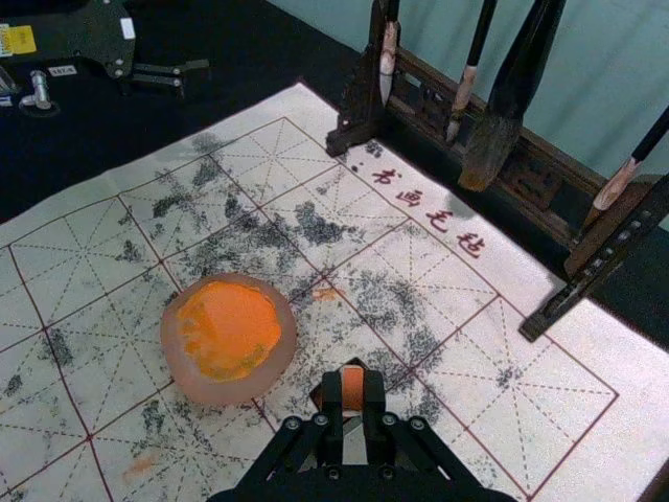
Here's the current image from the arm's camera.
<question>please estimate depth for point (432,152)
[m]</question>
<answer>About 0.422 metres</answer>
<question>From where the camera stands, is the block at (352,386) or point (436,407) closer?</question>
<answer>The block at (352,386)</answer>
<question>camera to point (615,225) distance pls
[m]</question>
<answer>About 0.250 metres</answer>
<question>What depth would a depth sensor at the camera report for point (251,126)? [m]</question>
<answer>About 0.456 metres</answer>
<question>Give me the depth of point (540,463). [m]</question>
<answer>About 0.253 metres</answer>
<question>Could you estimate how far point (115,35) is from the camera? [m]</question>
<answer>About 0.318 metres</answer>
